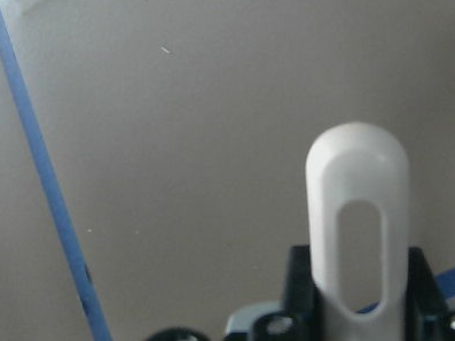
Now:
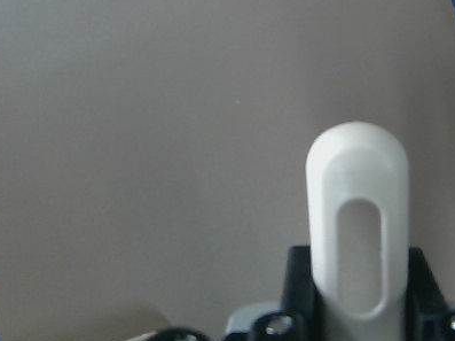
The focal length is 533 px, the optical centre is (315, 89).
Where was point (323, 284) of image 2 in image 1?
moved
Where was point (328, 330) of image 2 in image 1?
moved
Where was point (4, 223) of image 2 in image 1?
out of view
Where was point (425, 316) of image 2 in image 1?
on the gripper
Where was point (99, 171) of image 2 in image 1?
out of view
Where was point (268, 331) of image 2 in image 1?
on the gripper
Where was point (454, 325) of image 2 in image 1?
on the gripper
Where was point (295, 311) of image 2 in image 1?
on the gripper
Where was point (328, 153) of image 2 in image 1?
moved
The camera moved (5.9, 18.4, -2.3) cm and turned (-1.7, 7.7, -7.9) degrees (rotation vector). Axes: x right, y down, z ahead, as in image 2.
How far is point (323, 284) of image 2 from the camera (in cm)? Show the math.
Match in image 1: it moved, so can't triangulate
Depth by eye ≈ 13.6 cm
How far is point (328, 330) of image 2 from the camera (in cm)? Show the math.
Match in image 1: it moved, so can't triangulate
Depth by eye ≈ 13.7 cm
